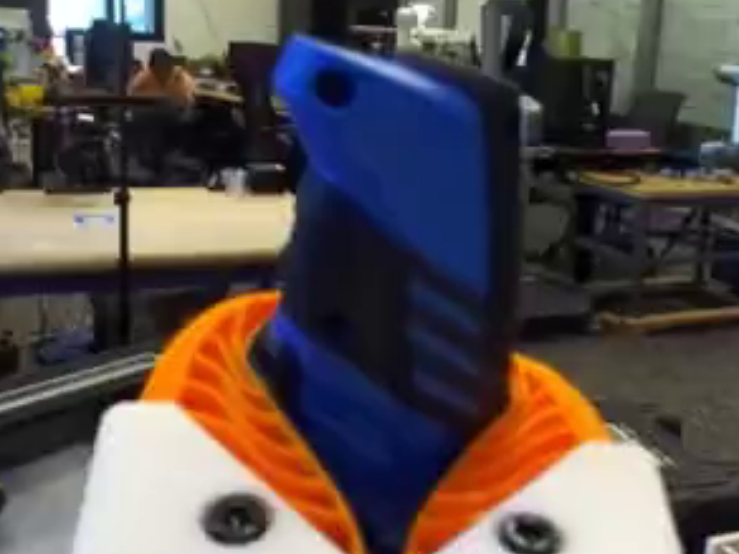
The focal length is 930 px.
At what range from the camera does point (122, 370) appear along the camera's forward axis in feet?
0.908

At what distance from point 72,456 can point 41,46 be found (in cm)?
457.7

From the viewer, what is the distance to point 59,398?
25.9 cm

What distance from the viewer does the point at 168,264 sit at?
2.017 meters

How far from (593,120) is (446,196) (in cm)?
345.0

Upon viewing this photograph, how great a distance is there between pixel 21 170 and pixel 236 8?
2431mm

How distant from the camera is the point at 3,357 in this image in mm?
2421

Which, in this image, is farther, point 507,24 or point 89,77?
point 89,77

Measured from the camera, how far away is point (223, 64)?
16.721 feet

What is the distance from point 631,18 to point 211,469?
412.8 cm

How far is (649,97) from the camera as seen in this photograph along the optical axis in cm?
359.1

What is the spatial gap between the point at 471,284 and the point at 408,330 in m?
0.012

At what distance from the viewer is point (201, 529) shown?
11.7 cm

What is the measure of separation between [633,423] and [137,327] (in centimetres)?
176.4

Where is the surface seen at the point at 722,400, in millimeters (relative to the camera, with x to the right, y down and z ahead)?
(1261, 443, 3318)

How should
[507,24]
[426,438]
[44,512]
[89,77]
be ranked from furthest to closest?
[89,77] → [507,24] → [44,512] → [426,438]

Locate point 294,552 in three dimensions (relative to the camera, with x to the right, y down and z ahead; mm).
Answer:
(-9, 34, 114)

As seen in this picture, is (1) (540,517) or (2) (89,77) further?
(2) (89,77)

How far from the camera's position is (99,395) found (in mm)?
266

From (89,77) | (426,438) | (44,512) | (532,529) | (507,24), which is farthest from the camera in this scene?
(89,77)

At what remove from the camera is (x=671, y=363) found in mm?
3690

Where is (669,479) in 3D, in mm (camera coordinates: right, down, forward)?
(264, 179, 820)
